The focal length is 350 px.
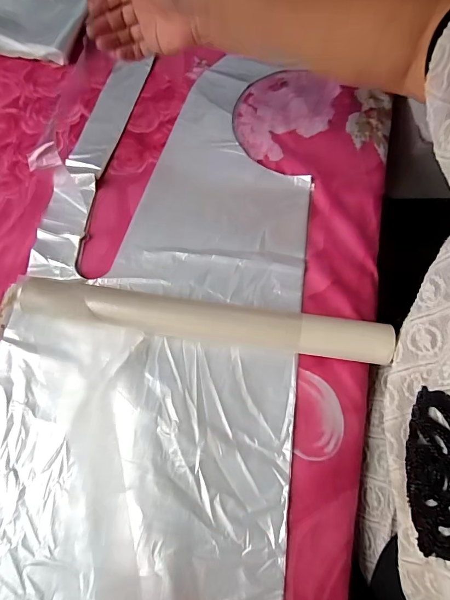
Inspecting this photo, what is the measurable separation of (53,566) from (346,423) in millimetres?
285

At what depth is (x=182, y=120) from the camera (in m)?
0.46

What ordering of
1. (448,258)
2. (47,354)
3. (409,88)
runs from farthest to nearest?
(47,354) → (409,88) → (448,258)

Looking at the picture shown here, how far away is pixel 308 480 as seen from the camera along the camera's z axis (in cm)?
32.1

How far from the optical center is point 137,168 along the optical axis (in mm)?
442

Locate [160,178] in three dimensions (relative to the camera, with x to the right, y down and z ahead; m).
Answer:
(-0.080, -0.149, 0.434)

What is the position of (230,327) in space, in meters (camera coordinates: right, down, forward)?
(0.006, 0.026, 0.343)

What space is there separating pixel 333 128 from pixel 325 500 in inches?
16.87

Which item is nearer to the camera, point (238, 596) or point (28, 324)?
point (238, 596)

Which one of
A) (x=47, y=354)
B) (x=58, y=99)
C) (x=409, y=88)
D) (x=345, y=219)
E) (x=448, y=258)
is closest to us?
(x=448, y=258)

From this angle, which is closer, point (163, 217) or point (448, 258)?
point (448, 258)

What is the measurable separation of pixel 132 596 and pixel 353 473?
0.714ft

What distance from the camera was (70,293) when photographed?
1.141 ft

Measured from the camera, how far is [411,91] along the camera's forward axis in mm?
321

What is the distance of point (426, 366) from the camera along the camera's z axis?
28.7 centimetres

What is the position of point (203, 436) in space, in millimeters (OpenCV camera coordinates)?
(-20, 128, 332)

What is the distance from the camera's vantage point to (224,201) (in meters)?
0.42

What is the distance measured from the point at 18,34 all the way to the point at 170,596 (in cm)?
69.1

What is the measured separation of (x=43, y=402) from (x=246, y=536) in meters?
0.22

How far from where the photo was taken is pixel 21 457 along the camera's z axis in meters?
0.33

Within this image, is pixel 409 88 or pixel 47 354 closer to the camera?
pixel 409 88

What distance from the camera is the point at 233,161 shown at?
439 millimetres

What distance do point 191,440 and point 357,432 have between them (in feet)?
0.52
